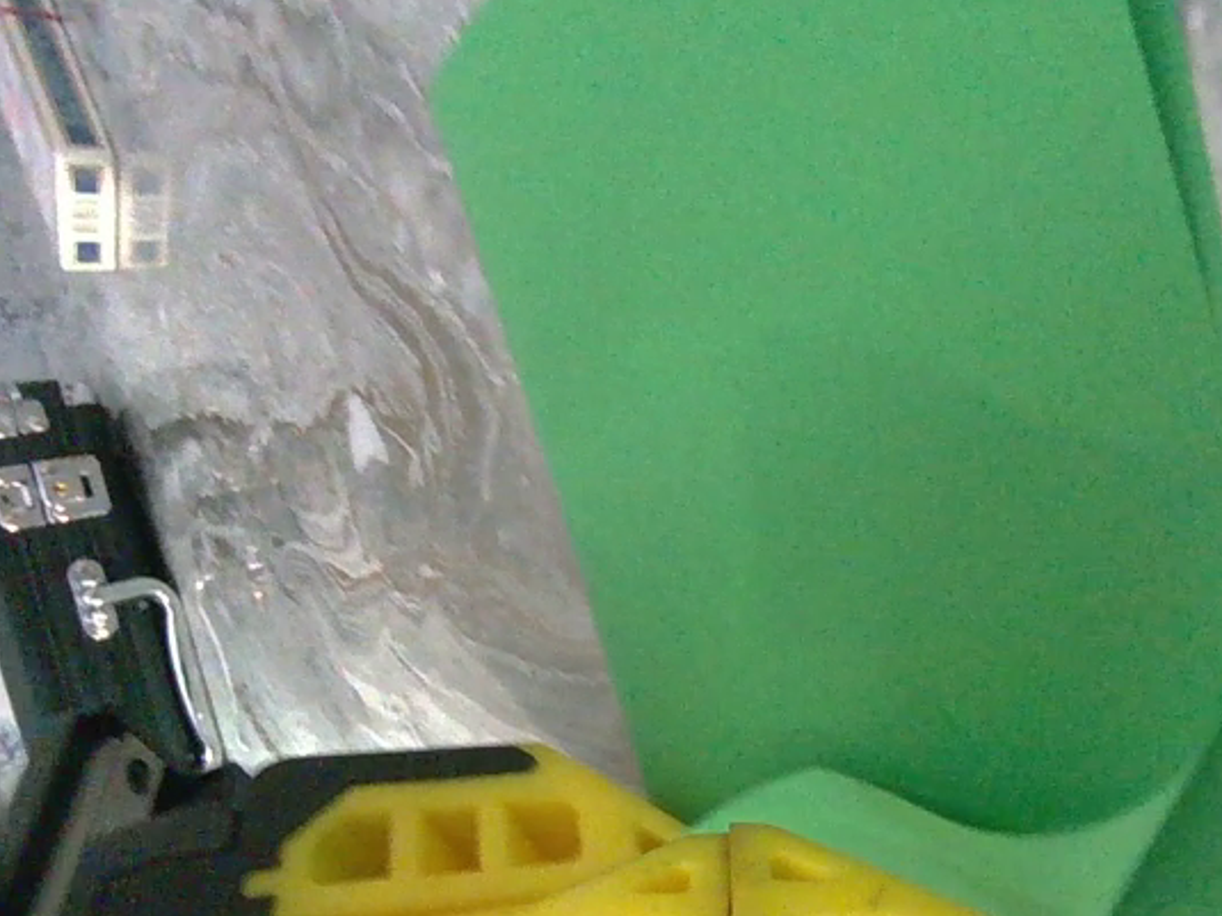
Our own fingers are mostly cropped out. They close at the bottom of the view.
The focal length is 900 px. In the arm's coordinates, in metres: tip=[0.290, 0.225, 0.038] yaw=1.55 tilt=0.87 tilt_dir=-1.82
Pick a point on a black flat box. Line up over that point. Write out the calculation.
Black flat box: at (78, 583)
Where the gripper would land: (878, 791)
Error right in the picture: about -0.411 m
Error up in the picture: about -0.058 m, ignoring height (the point only appears above the landing spot because of the viewpoint)
Picture right, in the arm's axes = (cos(yaw), sin(yaw)) = (cos(1.55), sin(1.55)) = (0.021, 1.000)
Picture up, in the arm's axes = (-sin(yaw), cos(yaw)) = (-1.000, 0.021)
Move = error right * picture right + error up * picture up = -0.411 * (0.021, 1.000) + (-0.058) * (-1.000, 0.021) = (0.049, -0.412) m
Target = tip + move = (0.290, 0.225) + (0.049, -0.412) = (0.339, -0.187) m
Length of the move = sqrt(0.049^2 + (-0.412)^2) = 0.415 m
Lined up already (within 0.02 m)? 0.415 >= 0.02, so no
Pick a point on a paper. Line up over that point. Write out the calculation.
Paper: at (901, 400)
Where the gripper would land: (878, 791)
Error right in the picture: about 0.002 m
Error up in the picture: about 0.048 m
Picture right, in the arm's axes = (cos(yaw), sin(yaw)) = (cos(1.55), sin(1.55)) = (0.021, 1.000)
Picture up, in the arm's axes = (-sin(yaw), cos(yaw)) = (-1.000, 0.021)
Move = error right * picture right + error up * picture up = 0.002 * (0.021, 1.000) + 0.048 * (-1.000, 0.021) = (-0.048, 0.003) m
Target = tip + move = (0.290, 0.225) + (-0.048, 0.003) = (0.242, 0.228) m
Length of the move = sqrt((-0.048)^2 + 0.003^2) = 0.048 m
Lined up already (within 0.02 m)? 0.048 >= 0.02, so no
